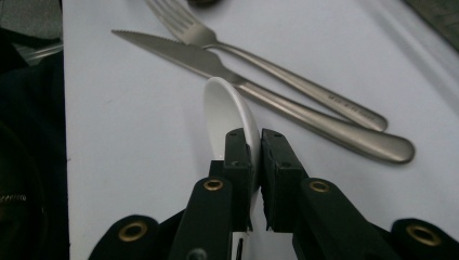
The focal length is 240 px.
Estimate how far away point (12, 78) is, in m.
0.254
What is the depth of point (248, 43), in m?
0.180
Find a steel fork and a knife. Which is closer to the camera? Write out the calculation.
Steel fork: pixel (184, 25), depth: about 18.8 cm
Knife: pixel (387, 147), depth: about 13.1 cm
Compare the depths: 13.1 < 18.8
Answer: knife
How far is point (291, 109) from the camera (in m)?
0.147
